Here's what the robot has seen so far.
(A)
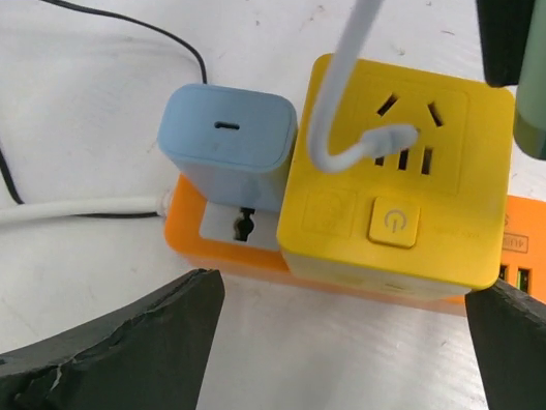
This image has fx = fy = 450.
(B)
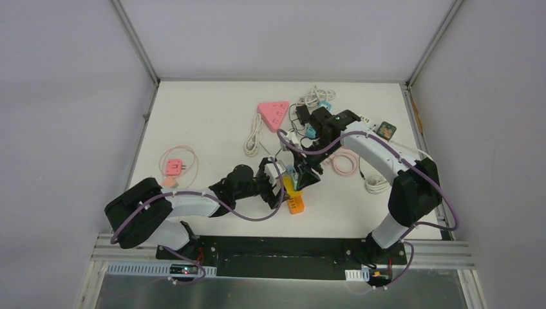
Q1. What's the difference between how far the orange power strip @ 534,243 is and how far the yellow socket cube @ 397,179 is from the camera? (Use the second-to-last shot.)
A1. 38 millimeters

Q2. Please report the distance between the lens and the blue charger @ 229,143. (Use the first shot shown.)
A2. 141 millimeters

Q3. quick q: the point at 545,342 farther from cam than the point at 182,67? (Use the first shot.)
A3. no

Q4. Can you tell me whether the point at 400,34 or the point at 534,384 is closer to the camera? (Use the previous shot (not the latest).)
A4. the point at 534,384

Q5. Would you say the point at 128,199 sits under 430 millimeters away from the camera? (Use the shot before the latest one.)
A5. yes

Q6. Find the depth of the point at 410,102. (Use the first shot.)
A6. 125 millimeters

